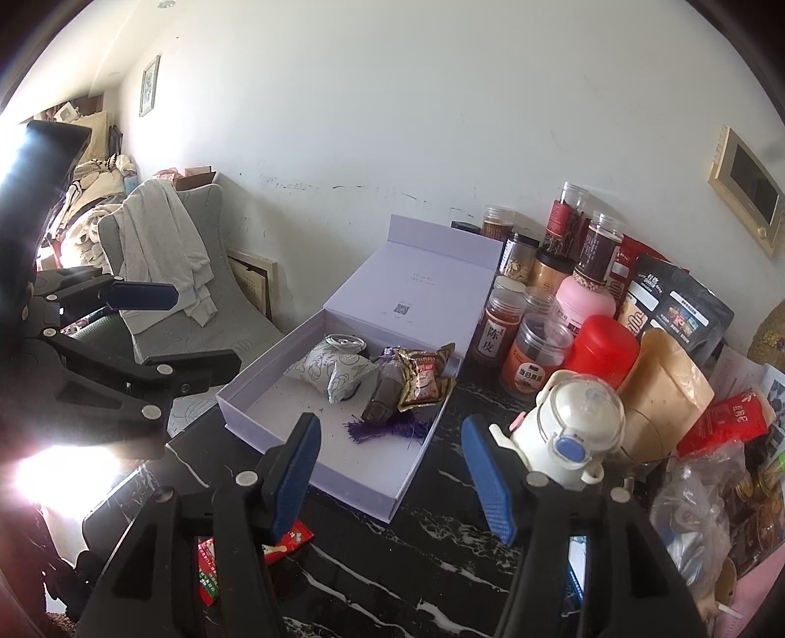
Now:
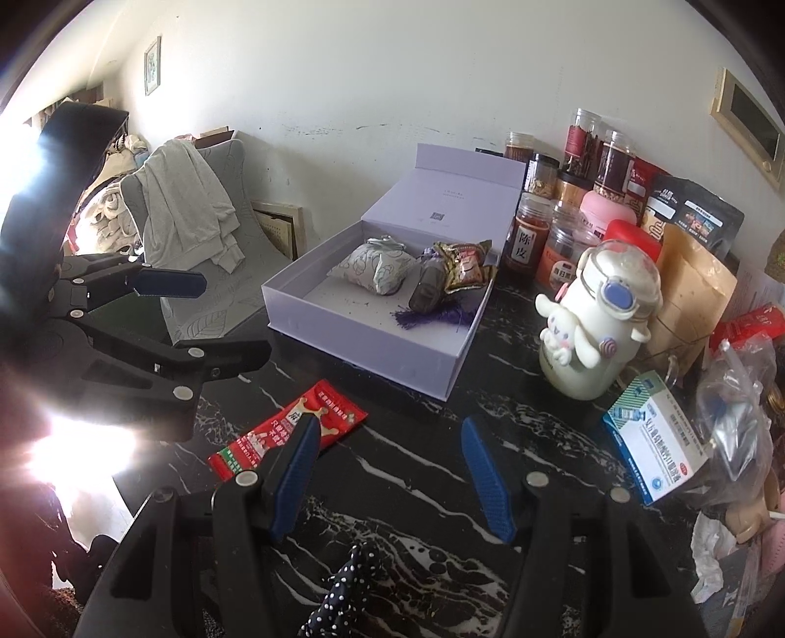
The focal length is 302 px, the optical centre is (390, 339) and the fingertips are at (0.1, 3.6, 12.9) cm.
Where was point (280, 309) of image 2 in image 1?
[235, 419]
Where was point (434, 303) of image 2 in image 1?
[388, 416]
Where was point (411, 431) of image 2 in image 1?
[354, 550]
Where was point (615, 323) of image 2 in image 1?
[565, 472]
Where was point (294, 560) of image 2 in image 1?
out of view
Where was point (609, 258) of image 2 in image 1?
[569, 399]
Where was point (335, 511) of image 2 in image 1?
[284, 615]
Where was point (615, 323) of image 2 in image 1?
[565, 471]
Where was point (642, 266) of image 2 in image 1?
[605, 411]
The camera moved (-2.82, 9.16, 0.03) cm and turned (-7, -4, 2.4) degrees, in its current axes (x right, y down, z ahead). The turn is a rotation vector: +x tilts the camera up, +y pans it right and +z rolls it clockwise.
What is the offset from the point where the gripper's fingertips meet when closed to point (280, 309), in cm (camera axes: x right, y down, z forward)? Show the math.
Same point in image 1: (235, 419)
Lens distortion: too large to triangulate
Depth ≈ 31.7 cm
Right of the camera ≈ -12.1 cm
Down from the camera ≈ -3.3 cm
From the fingertips = (right, down, depth) − fingertips = (-12.1, -3.3, 31.7) − (0.1, 3.6, 12.9) = (-12.2, -6.9, 18.8) cm
Between the fingers? no
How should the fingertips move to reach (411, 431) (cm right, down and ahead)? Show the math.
Same point in image 1: (354, 550)
Lens distortion: too large to triangulate
Depth ≈ 25.9 cm
Right of the camera ≈ 1.9 cm
Down from the camera ≈ 8.2 cm
From the fingertips = (right, down, depth) − fingertips = (1.9, 8.2, 25.9) − (0.1, 3.6, 12.9) = (1.8, 4.6, 13.0) cm
Between the fingers? no
